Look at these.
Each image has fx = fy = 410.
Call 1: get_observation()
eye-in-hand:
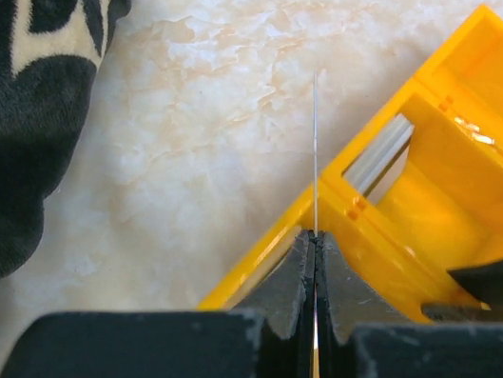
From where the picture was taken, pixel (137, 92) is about 36.4 centimeters away.
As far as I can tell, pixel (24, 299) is 30.5 centimeters from the camera.
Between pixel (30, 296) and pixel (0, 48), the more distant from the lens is pixel (30, 296).
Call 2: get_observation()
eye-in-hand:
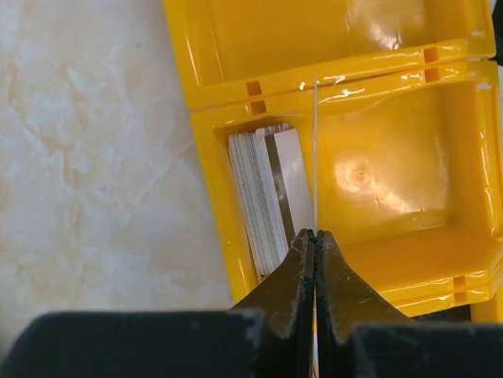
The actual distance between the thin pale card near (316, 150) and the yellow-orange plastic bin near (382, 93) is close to 7.7 centimeters.
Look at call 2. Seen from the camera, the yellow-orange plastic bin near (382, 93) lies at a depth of 19.5 centimeters.
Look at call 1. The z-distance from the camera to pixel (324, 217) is 27.5 centimeters.
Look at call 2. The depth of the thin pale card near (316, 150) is 26.5 centimeters.
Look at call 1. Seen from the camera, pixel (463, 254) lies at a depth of 33.7 centimeters.
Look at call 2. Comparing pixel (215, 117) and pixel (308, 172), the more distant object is pixel (308, 172).
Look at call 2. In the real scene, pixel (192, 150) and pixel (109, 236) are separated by 8.7 centimeters, point to point.
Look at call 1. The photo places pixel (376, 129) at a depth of 29.3 centimeters.
